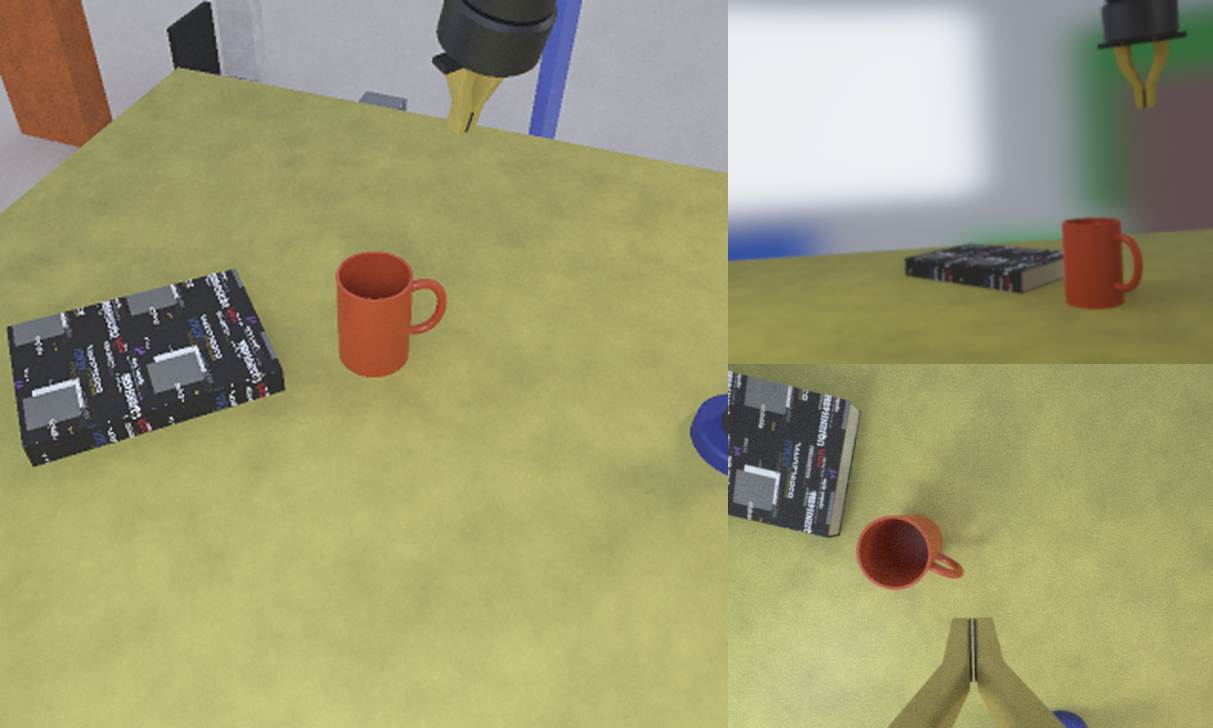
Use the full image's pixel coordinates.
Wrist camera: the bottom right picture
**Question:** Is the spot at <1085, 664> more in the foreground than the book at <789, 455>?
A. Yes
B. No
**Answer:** B. No

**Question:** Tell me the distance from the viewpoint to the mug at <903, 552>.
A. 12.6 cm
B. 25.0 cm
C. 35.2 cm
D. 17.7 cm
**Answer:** C. 35.2 cm

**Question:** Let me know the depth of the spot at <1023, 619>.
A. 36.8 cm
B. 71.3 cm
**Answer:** A. 36.8 cm

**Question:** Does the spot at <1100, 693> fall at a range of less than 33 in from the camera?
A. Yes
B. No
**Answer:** A. Yes

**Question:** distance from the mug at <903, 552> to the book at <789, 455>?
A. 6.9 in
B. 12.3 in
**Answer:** A. 6.9 in

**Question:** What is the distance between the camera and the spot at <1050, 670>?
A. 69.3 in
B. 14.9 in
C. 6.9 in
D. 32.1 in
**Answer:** B. 14.9 in

